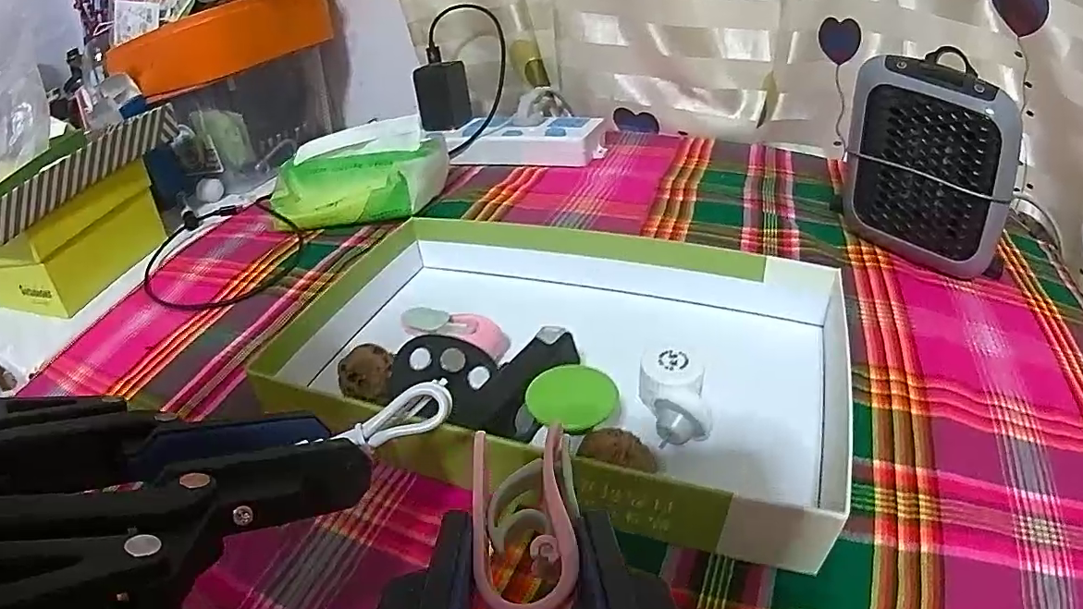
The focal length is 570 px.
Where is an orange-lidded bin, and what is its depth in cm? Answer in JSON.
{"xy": [196, 51], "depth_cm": 43.3}
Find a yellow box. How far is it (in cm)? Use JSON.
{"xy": [67, 255], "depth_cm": 38.4}
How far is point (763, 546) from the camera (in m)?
0.17
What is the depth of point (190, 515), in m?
0.10
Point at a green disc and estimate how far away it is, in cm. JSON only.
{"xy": [576, 396], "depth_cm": 20.4}
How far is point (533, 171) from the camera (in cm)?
46.3
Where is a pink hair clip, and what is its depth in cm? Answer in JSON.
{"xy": [550, 522], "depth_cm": 11.6}
